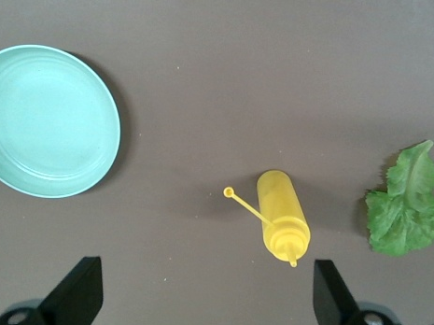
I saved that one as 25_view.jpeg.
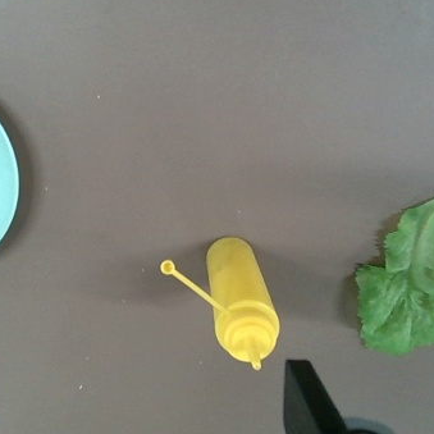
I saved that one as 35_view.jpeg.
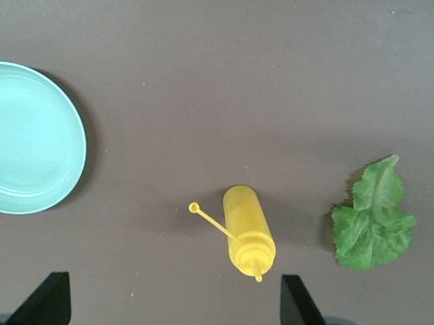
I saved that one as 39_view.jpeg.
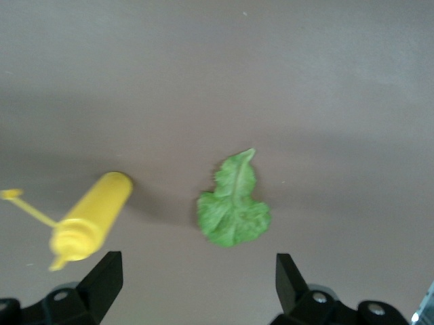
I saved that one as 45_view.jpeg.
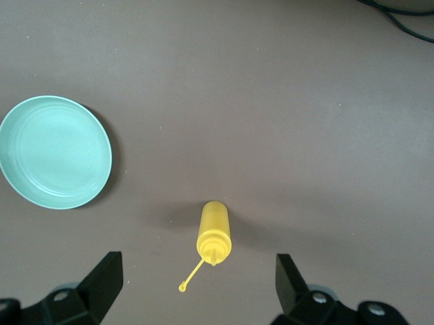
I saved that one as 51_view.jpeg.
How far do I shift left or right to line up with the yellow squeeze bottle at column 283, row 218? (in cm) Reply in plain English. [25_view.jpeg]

Should be 6.1 cm right.

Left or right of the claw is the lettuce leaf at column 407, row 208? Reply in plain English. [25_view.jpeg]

The lettuce leaf at column 407, row 208? right.

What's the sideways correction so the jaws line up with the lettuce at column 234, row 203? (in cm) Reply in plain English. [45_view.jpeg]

3.7 cm right to line up with the lettuce at column 234, row 203.

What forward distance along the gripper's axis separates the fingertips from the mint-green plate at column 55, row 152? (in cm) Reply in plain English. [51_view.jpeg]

31.7 cm forward.

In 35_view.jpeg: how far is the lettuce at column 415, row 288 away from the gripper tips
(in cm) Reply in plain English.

approx 41.7 cm

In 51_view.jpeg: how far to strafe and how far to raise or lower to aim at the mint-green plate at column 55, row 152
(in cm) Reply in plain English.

Translate 28.2 cm left and 4.3 cm up.

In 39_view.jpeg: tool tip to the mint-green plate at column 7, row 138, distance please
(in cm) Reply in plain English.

40.5 cm, roughly.

